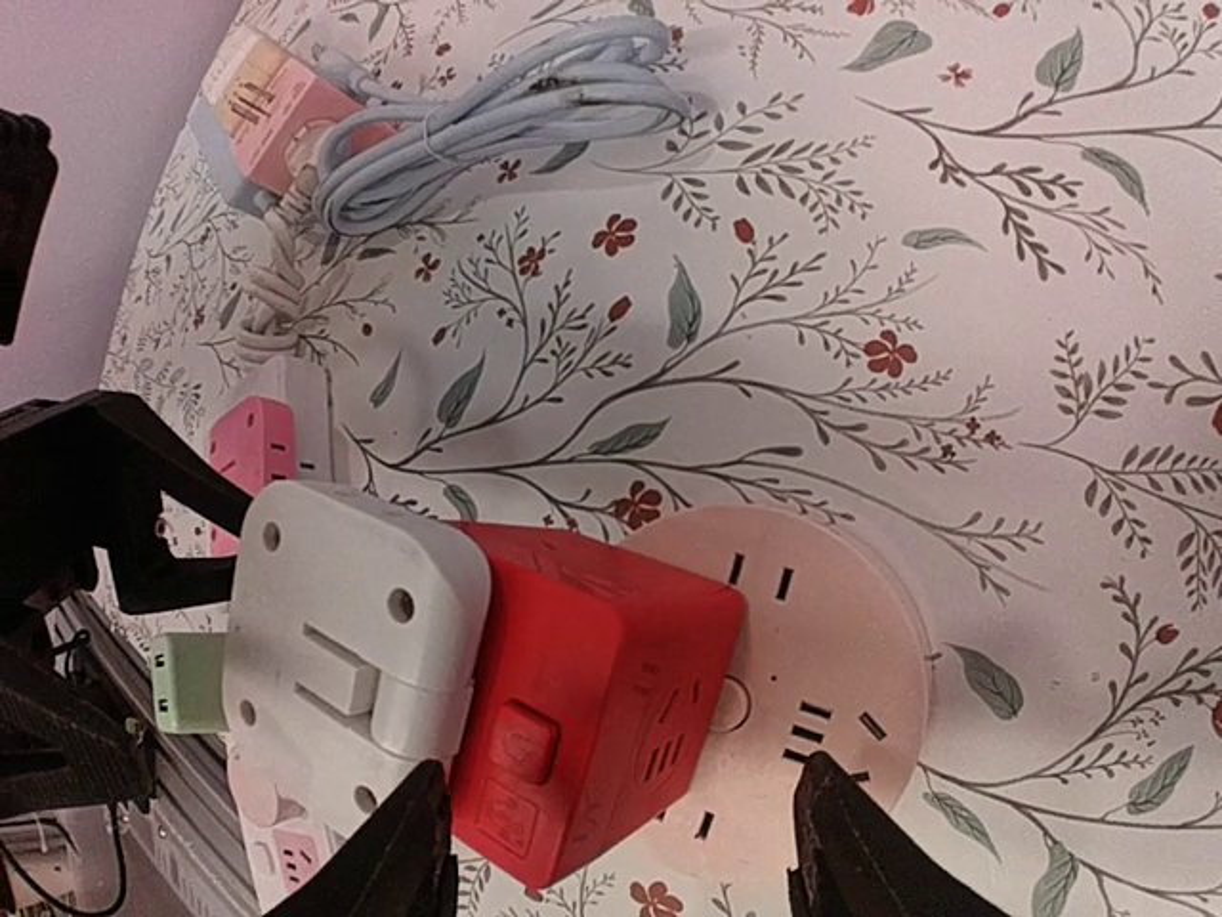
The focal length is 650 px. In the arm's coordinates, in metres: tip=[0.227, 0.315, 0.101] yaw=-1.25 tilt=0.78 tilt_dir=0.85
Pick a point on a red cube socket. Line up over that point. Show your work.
Red cube socket: at (608, 644)
Where the gripper would land: (735, 721)
Error right in the picture ≈ -0.003 m
Error up in the picture ≈ 0.024 m
Picture right, in the arm's axes = (cos(yaw), sin(yaw)) = (cos(-1.25), sin(-1.25)) = (0.315, -0.949)
Picture up, in the arm's axes = (-sin(yaw), cos(yaw)) = (0.949, 0.315)
Move = error right · picture right + error up · picture up = -0.003 · (0.315, -0.949) + 0.024 · (0.949, 0.315) = (0.022, 0.010) m
Goal = tip + move = (0.227, 0.315) + (0.022, 0.010) = (0.249, 0.325) m
Distance to move = √(0.022² + 0.010²) = 0.024 m
Lined up before moving (within 0.02 m)? 0.024 ≥ 0.02, so no
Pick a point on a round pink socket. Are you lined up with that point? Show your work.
Round pink socket: at (829, 673)
Where the gripper would land: (735, 721)
Error right in the picture ≈ 0.023 m
Error up in the picture ≈ 0.012 m
Picture right, in the arm's axes = (cos(yaw), sin(yaw)) = (cos(-1.25), sin(-1.25)) = (0.315, -0.949)
Picture up, in the arm's axes = (-sin(yaw), cos(yaw)) = (0.949, 0.315)
Move = error right · picture right + error up · picture up = 0.023 · (0.315, -0.949) + 0.012 · (0.949, 0.315) = (0.019, -0.018) m
Goal = tip + move = (0.227, 0.315) + (0.019, -0.018) = (0.246, 0.297) m
Distance to move = √(0.019² + (-0.018)²) = 0.026 m
Lined up (within 0.02 m)? 0.026 ≥ 0.02, so no
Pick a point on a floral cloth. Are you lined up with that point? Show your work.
Floral cloth: at (898, 300)
Where the gripper would land: (735, 721)
Error right in the picture ≈ 0.049 m
Error up in the picture ≈ 0.111 m
Picture right, in the arm's axes = (cos(yaw), sin(yaw)) = (cos(-1.25), sin(-1.25)) = (0.315, -0.949)
Picture up, in the arm's axes = (-sin(yaw), cos(yaw)) = (0.949, 0.315)
Move = error right · picture right + error up · picture up = 0.049 · (0.315, -0.949) + 0.111 · (0.949, 0.315) = (0.121, -0.012) m
Goal = tip + move = (0.227, 0.315) + (0.121, -0.012) = (0.348, 0.303) m
Distance to move = √(0.121² + (-0.012)²) = 0.122 m
Lined up (within 0.02 m)? 0.122 ≥ 0.02, so no
